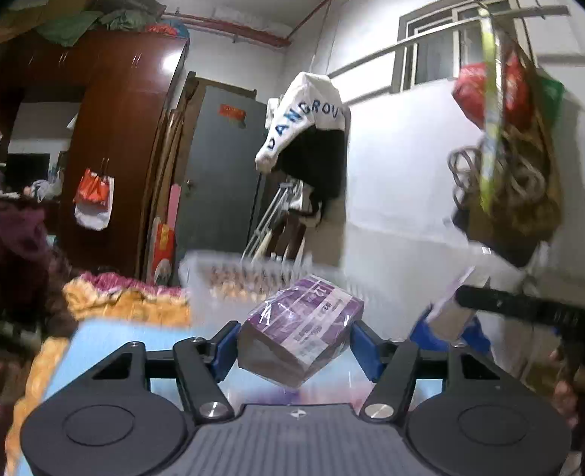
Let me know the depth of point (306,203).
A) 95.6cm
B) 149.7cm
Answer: B) 149.7cm
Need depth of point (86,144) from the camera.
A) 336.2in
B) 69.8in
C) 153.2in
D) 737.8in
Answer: B) 69.8in
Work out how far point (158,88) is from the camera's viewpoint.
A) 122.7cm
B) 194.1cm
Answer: B) 194.1cm
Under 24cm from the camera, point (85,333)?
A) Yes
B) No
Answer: B) No
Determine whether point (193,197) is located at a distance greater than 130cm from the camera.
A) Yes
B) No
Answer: A) Yes
